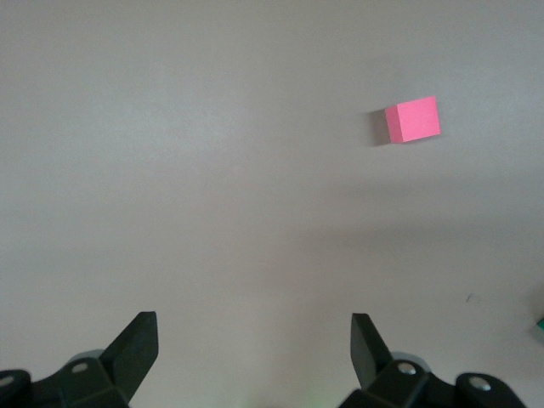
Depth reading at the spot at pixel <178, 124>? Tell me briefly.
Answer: It's 57.8 cm away.
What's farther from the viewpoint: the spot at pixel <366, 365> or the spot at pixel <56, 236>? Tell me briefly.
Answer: I'd go with the spot at pixel <56, 236>.
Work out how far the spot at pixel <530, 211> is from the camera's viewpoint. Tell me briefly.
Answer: Depth: 58.8 cm.
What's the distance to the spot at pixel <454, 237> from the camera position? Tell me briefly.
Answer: I'd say 60.0 cm.
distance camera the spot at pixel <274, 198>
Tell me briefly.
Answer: 59.6 cm, roughly.
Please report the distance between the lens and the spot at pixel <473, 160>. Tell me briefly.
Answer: Its depth is about 57.5 cm.
